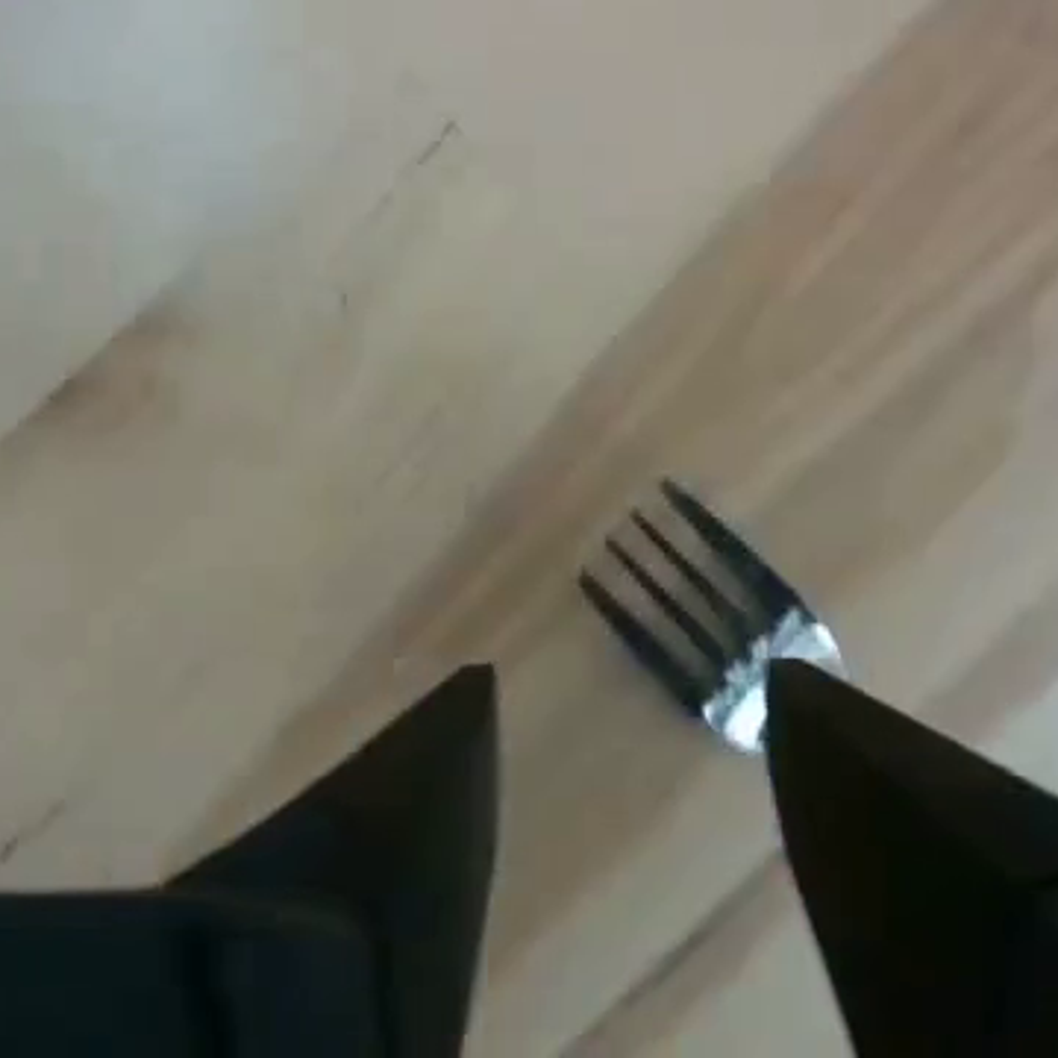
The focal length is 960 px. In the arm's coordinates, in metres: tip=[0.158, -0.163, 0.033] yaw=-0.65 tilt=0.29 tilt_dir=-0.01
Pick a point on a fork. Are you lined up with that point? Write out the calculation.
Fork: at (759, 627)
Where the gripper would land: (515, 578)
Gap right in the picture: about 0.046 m
Gap up in the picture: about -0.011 m
Picture right, in the arm's axes = (cos(yaw), sin(yaw)) = (cos(-0.65), sin(-0.65)) = (0.796, -0.605)
Picture up, in the arm's axes = (-sin(yaw), cos(yaw)) = (0.605, 0.796)
Move = gap right * picture right + gap up * picture up = 0.046 * (0.796, -0.605) + (-0.011) * (0.605, 0.796) = (0.030, -0.037) m
Goal = tip + move = (0.158, -0.163) + (0.030, -0.037) = (0.188, -0.200) m
Distance to move = sqrt(0.030^2 + (-0.037)^2) = 0.048 m
Lined up (within 0.02 m)? 0.048 >= 0.02, so no
